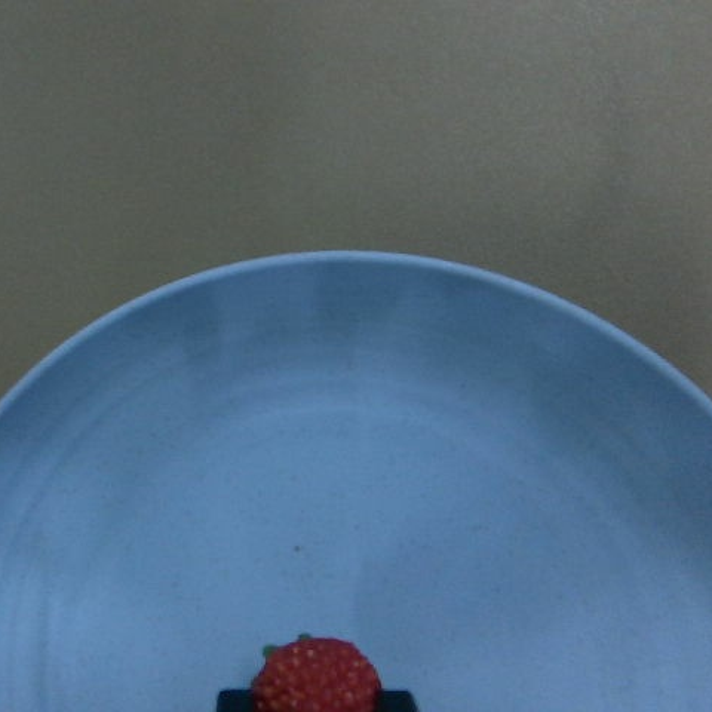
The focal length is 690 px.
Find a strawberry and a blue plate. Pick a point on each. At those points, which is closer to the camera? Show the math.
Strawberry: at (310, 674), depth: about 15.1 cm
Blue plate: at (413, 459), depth: about 18.0 cm
Compare the depths: 15.1 < 18.0
Answer: strawberry
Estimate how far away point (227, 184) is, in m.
0.192
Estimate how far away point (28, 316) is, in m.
0.200
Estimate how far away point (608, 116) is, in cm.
17.7
